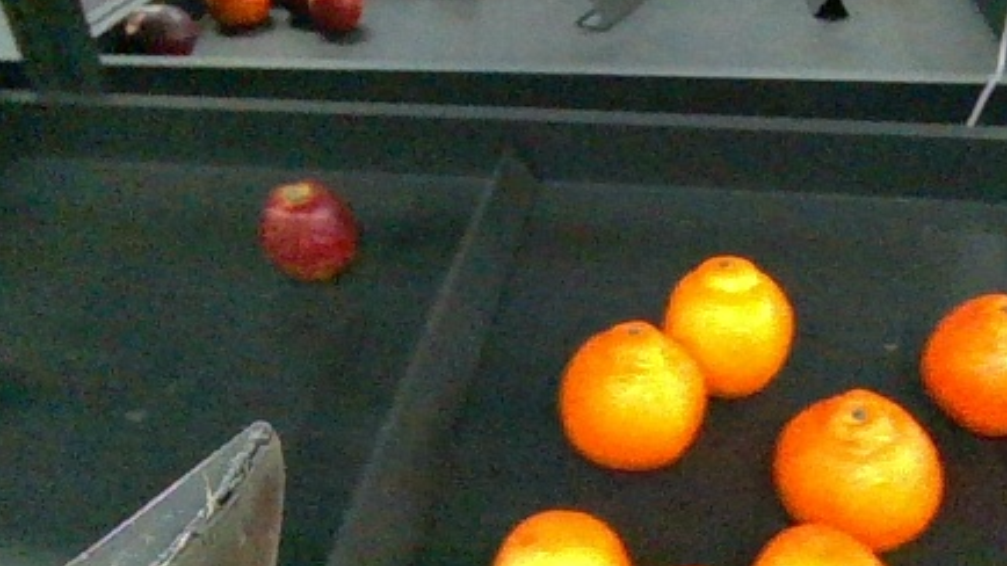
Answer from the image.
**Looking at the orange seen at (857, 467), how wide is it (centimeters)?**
9.8 cm

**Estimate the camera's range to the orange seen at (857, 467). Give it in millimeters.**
518 mm

